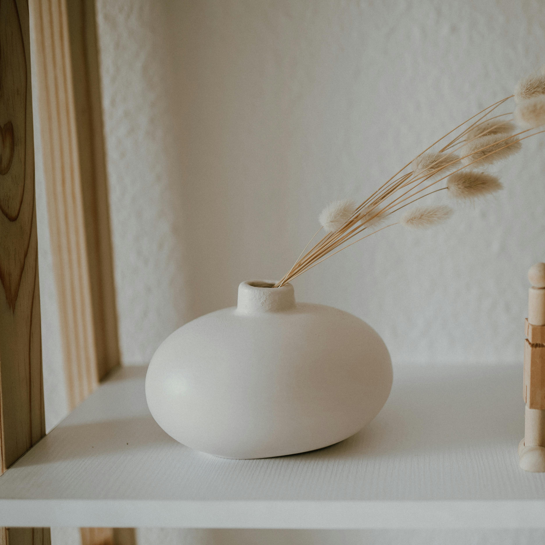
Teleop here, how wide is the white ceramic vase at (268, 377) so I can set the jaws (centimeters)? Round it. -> 14 centimeters
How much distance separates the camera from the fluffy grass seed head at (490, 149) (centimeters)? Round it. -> 47 centimeters
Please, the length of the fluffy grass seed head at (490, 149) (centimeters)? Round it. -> 4 centimeters
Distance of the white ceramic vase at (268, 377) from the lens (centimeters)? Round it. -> 44 centimeters
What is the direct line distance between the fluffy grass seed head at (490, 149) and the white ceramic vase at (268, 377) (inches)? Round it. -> 8 inches
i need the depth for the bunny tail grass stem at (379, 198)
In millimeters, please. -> 482 millimeters
